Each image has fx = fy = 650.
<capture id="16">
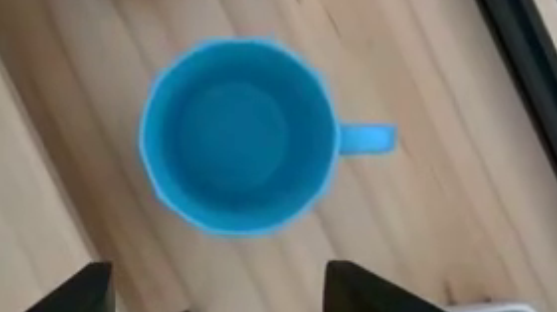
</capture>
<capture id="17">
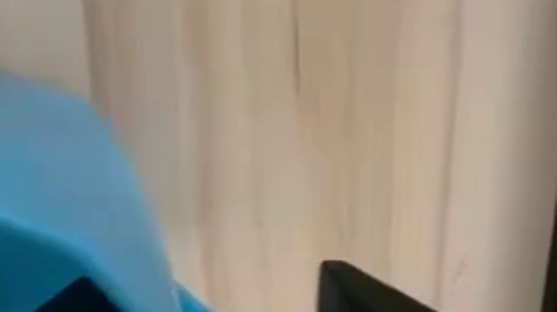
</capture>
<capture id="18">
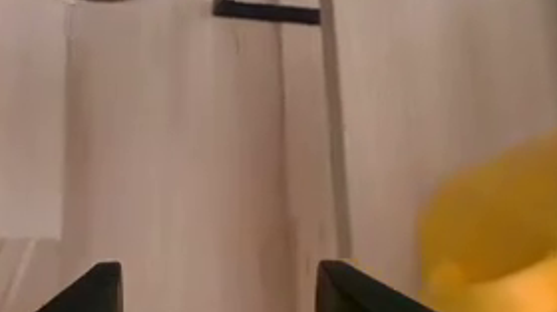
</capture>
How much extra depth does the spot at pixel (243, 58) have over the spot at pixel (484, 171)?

Approx. 17.4cm.

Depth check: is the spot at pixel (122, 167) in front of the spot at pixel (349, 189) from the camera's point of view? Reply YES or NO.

NO.

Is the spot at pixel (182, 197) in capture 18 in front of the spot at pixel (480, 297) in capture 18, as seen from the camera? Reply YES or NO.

NO.

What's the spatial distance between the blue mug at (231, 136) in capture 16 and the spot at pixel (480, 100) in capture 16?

Approx. 14.3cm.

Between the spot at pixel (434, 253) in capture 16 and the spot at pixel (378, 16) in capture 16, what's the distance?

Approx. 14.0cm.

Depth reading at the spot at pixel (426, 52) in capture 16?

Approx. 39.3cm.

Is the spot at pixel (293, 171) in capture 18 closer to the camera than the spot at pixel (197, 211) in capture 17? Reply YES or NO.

NO.

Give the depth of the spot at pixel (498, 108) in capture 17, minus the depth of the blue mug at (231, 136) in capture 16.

-18.6cm.

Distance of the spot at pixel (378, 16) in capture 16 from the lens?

Approx. 39.0cm.

